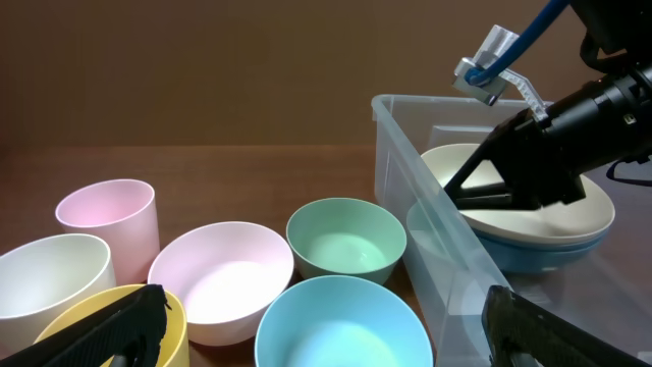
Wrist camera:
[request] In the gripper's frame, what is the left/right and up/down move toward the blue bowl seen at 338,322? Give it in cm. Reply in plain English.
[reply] The sideways and vertical offset from the gripper's axis to the blue bowl seen at 338,322 is 1 cm to the right and 15 cm down.
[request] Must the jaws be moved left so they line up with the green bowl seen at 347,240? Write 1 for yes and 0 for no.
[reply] 0
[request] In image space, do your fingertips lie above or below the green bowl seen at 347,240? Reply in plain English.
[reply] In the photo, the fingertips are below the green bowl seen at 347,240.
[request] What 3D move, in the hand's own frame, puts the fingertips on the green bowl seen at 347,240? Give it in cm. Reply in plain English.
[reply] The hand-frame displacement from the fingertips to the green bowl seen at 347,240 is 2 cm to the right, 15 cm down and 24 cm forward.
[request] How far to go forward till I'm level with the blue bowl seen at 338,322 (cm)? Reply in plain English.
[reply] The blue bowl seen at 338,322 is 13 cm ahead.
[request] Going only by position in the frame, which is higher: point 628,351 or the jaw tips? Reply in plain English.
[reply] The jaw tips are higher in the frame.
